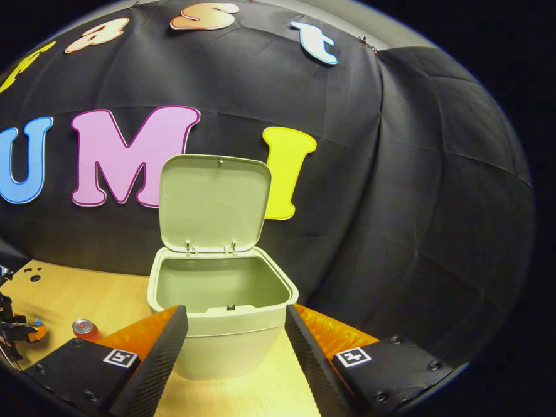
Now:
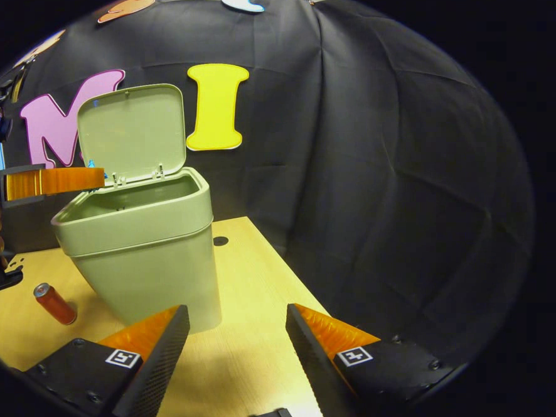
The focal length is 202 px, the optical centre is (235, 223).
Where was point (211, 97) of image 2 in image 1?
[279, 167]
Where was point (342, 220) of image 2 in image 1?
[363, 290]
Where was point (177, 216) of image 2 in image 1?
[276, 316]
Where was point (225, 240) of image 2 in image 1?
hidden
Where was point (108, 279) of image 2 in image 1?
[190, 350]
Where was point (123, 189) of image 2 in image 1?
[195, 258]
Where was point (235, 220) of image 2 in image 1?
hidden
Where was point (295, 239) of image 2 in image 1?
[316, 301]
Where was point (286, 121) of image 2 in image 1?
[335, 196]
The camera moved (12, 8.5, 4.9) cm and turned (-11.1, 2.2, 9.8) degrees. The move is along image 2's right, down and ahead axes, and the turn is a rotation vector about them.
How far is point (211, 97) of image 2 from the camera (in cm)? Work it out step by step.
In image 1: (279, 167)
Lens distortion: too large to triangulate
Depth ~ 42.5 cm
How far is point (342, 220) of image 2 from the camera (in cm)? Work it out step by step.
In image 1: (363, 290)
Lens distortion: too large to triangulate
Depth ~ 59.2 cm
